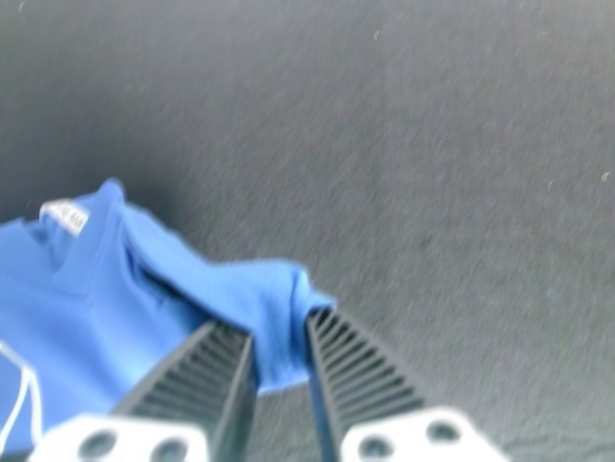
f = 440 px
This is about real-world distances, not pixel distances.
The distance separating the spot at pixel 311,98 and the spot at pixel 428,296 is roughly 13.7 cm.
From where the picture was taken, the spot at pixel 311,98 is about 27.0 cm away.
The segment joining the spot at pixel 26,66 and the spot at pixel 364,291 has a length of 24.4 cm.
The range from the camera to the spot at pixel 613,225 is 25.7 cm.
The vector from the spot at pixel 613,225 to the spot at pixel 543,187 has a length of 4.6 cm.
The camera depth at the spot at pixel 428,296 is 24.8 cm.
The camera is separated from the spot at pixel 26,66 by 26.6 cm.
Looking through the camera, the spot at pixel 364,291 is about 24.8 cm away.
